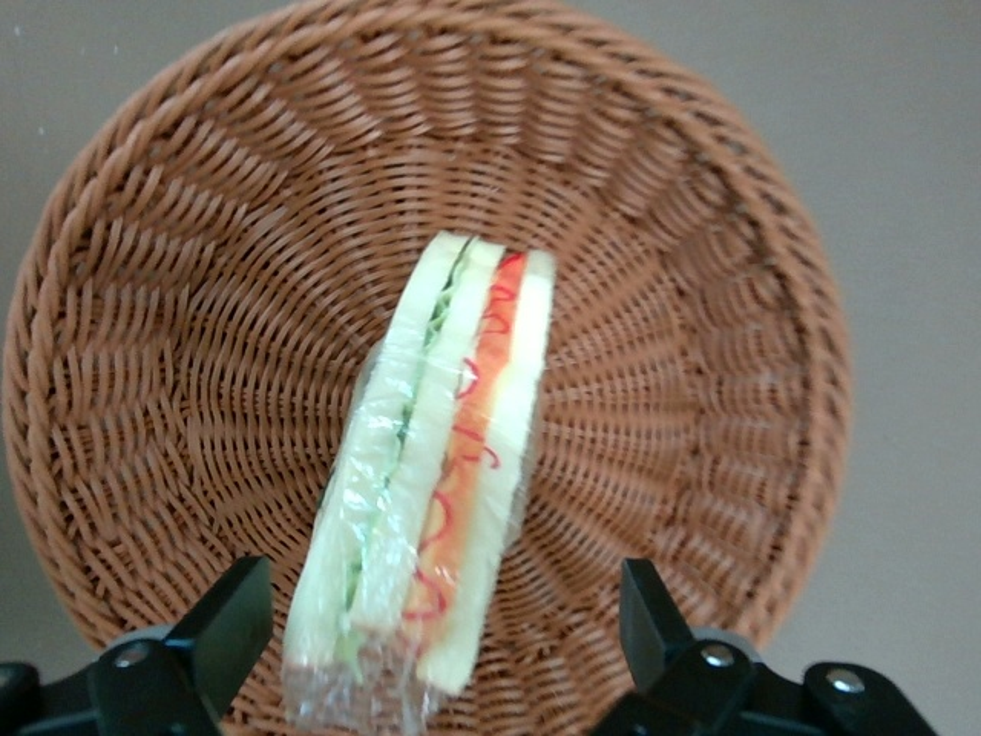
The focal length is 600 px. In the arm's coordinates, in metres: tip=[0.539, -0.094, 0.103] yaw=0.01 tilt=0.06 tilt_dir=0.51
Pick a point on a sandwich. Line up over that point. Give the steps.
Sandwich: at (443, 460)
Spot straight below the gripper: (450, 566)
Error right in the image ≈ -0.002 m
Error up in the image ≈ 0.028 m
Image right, in the arm's axes = (cos(yaw), sin(yaw)) = (cos(0.01), sin(0.01)) = (1.000, 0.010)
Image up, in the arm's axes = (-sin(yaw), cos(yaw)) = (-0.010, 1.000)
Move = error right * image right + error up * image up = -0.002 * (1.000, 0.010) + 0.028 * (-0.010, 1.000) = (-0.002, 0.028) m
New position = tip + move = (0.539, -0.094) + (-0.002, 0.028) = (0.537, -0.066) m
Length of the move = sqrt((-0.002)^2 + 0.028^2) = 0.028 m
Already lined up (within 0.02 m)? 0.028 >= 0.02, so no
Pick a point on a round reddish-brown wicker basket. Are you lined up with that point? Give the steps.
Round reddish-brown wicker basket: at (690, 305)
Spot straight below the gripper: (450, 566)
Error right in the image ≈ 0.099 m
Error up in the image ≈ 0.068 m
Image right, in the arm's axes = (cos(yaw), sin(yaw)) = (cos(0.01), sin(0.01)) = (1.000, 0.010)
Image up, in the arm's axes = (-sin(yaw), cos(yaw)) = (-0.010, 1.000)
Move = error right * image right + error up * image up = 0.099 * (1.000, 0.010) + 0.068 * (-0.010, 1.000) = (0.098, 0.069) m
New position = tip + move = (0.539, -0.094) + (0.098, 0.069) = (0.637, -0.025) m
Length of the move = sqrt(0.098^2 + 0.069^2) = 0.120 m
Lined up (within 0.02 m)? 0.120 >= 0.02, so no
